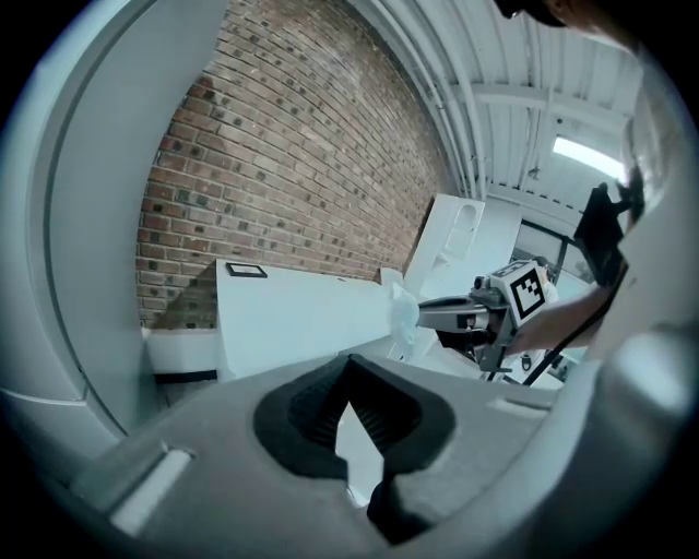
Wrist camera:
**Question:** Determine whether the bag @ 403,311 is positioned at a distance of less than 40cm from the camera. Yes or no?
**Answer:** Yes.

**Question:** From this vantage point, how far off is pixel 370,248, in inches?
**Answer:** 53.4in.

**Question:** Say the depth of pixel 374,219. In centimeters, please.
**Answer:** 124.5cm.

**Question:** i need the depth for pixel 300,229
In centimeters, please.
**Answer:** 86.1cm.

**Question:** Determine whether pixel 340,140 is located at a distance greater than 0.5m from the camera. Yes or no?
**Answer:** Yes.

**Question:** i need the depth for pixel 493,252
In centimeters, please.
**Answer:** 249.6cm.

